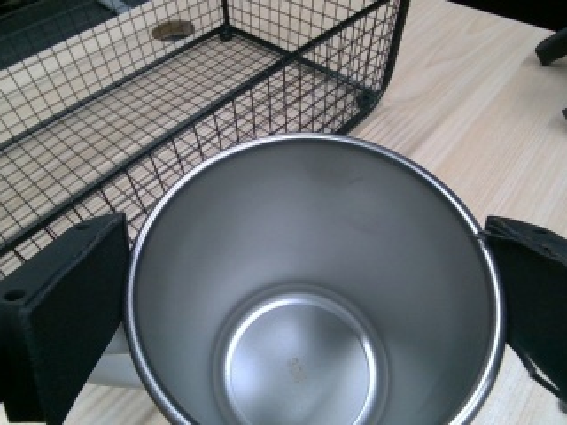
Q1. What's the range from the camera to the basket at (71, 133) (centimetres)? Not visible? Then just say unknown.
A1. about 32.5 centimeters

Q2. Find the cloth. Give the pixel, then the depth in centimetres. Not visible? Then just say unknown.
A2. unknown

